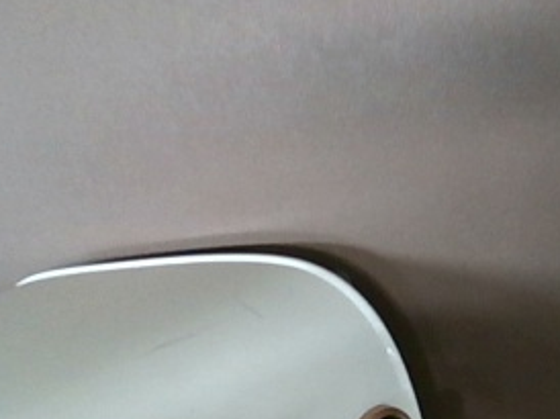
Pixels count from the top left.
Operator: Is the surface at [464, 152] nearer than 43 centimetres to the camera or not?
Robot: Yes.
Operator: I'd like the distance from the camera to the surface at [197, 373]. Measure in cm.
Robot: It's 22.3 centimetres away.
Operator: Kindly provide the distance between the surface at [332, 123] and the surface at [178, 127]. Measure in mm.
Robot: Around 73 millimetres.
